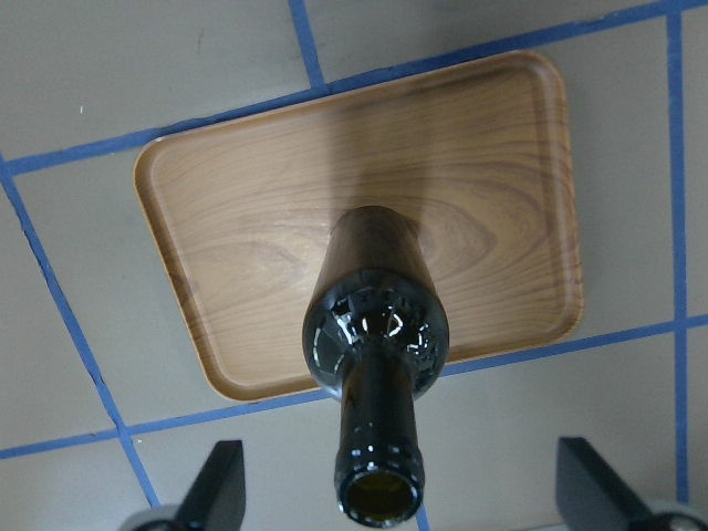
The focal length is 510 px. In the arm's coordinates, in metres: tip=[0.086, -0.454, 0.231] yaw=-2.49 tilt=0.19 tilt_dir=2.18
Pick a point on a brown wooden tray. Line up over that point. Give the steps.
Brown wooden tray: pixel (458, 146)
Going straight down, the gripper lands at: (396, 451)
Error right in the image ≈ 0.059 m
Error up in the image ≈ 0.076 m
Image right, in the arm's axes = (cos(yaw), sin(yaw)) = (cos(-2.49), sin(-2.49)) = (-0.795, -0.606)
Image up, in the arm's axes = (-sin(yaw), cos(yaw)) = (0.606, -0.795)
Move = error right × image right + error up × image up = 0.059 × (-0.795, -0.606) + 0.076 × (0.606, -0.795) = (-0.001, -0.096) m
Goal = tip + move = (0.086, -0.454) + (-0.001, -0.096) = (0.085, -0.550) m
Length of the move = √((-0.001)² + (-0.096)²) = 0.096 m
Lined up already (within 0.02 m)? 0.096 ≥ 0.02, so no
